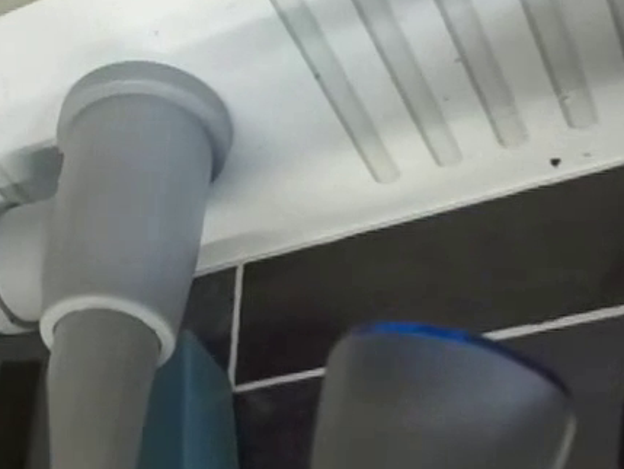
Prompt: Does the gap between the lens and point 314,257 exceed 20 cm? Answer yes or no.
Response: Yes.

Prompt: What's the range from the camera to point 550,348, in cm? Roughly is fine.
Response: 29 cm.

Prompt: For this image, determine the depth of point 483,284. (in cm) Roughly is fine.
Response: 31 cm.

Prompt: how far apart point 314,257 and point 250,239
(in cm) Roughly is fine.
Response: 2 cm.

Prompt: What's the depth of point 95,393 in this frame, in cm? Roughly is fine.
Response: 25 cm.

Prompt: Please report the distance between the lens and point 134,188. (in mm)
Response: 274 mm.

